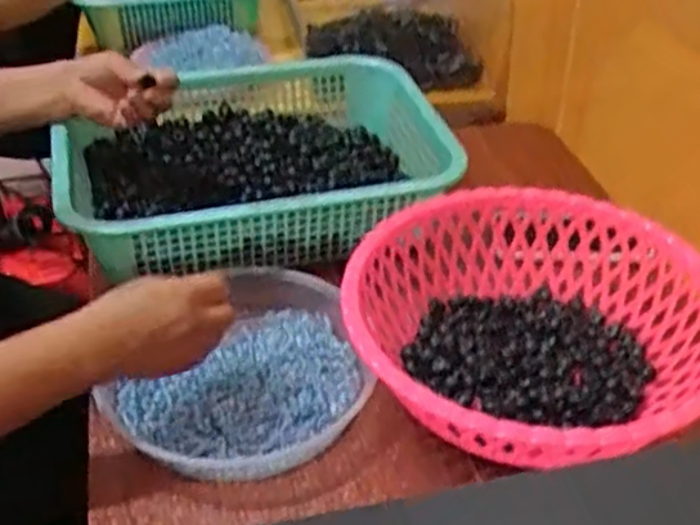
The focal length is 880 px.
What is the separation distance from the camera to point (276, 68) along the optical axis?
3.475ft

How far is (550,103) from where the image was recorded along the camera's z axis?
3.798 feet

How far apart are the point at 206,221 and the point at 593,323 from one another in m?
0.365

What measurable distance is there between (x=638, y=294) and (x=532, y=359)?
0.125m

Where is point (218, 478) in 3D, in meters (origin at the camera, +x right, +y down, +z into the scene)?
(-0.100, 0.163, 0.674)

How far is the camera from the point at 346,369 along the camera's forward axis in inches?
30.00

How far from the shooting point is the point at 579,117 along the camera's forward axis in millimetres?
1177

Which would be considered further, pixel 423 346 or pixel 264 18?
pixel 264 18

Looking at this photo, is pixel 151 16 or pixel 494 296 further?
pixel 151 16

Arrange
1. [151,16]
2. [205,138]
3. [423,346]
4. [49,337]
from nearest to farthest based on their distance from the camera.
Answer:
1. [49,337]
2. [423,346]
3. [205,138]
4. [151,16]

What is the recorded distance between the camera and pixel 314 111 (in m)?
1.108

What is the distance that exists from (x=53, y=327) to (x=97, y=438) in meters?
0.125

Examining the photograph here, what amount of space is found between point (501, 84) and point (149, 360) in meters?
0.840

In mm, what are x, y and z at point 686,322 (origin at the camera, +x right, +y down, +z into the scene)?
(285, 51, 734)

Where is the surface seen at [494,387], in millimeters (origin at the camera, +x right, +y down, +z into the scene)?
(120, 104, 727)

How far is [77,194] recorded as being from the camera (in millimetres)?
997

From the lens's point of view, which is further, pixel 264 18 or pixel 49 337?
pixel 264 18

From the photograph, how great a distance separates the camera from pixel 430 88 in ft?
4.298

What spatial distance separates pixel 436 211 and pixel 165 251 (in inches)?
10.24

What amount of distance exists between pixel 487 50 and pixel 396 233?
642 millimetres

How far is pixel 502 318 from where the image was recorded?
78.1cm

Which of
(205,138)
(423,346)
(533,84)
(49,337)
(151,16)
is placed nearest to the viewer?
(49,337)

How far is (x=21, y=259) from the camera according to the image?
137.1 centimetres
